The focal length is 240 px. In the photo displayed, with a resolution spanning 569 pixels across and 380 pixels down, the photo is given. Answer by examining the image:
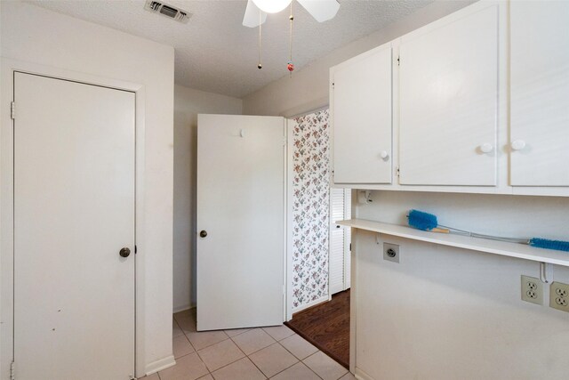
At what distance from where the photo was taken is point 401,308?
58.6 inches

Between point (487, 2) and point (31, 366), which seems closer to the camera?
point (487, 2)

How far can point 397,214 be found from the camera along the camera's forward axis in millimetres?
1516

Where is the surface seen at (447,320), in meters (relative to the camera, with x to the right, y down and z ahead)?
(0.88, 0.70, 1.29)

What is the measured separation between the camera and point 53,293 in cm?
148

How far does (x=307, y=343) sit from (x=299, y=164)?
1.74 meters

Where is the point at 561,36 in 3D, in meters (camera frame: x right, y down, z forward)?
(0.89, -0.49, 0.77)

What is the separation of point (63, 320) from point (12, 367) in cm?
29

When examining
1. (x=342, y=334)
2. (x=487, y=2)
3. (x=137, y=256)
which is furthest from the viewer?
(x=342, y=334)

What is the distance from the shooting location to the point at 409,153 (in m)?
1.16

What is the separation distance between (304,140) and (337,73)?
4.25 feet

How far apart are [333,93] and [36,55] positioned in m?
1.79

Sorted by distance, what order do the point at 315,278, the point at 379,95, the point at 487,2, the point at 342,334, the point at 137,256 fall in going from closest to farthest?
1. the point at 487,2
2. the point at 379,95
3. the point at 137,256
4. the point at 342,334
5. the point at 315,278

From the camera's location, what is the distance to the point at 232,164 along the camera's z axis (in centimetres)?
234

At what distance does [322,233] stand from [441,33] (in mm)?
2234

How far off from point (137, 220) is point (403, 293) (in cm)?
186

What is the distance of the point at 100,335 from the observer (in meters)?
1.62

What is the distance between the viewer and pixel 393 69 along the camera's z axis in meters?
1.21

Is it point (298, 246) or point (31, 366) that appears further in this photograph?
point (298, 246)

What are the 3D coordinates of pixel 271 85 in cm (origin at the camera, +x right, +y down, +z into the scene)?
(-14, -111, 258)

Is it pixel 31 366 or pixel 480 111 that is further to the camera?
pixel 31 366

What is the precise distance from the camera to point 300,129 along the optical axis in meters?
2.70

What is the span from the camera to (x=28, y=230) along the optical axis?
4.65ft
